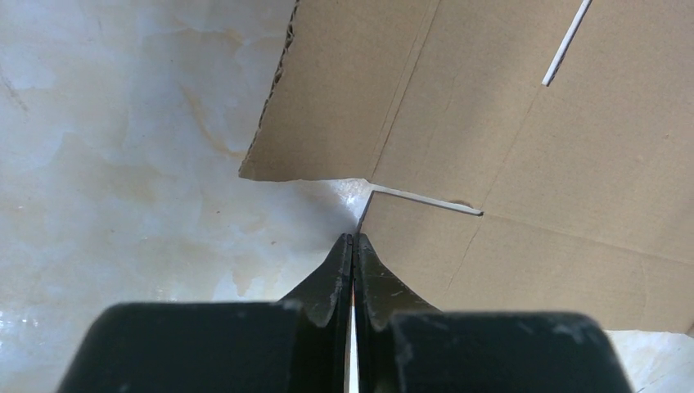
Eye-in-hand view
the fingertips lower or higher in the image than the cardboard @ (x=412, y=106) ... Lower.
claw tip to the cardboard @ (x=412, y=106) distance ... 6.0cm.
